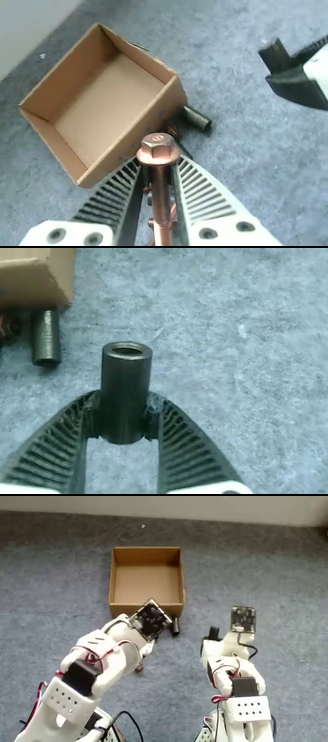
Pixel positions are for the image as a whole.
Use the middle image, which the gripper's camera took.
Q1. how big is the dark sleeve at (126, 389) lengthwise
Roughly is fine.
A1. 4 centimeters

Q2. check: width of the dark sleeve at (126, 389) < 3 centimeters? True or false?
A2. true

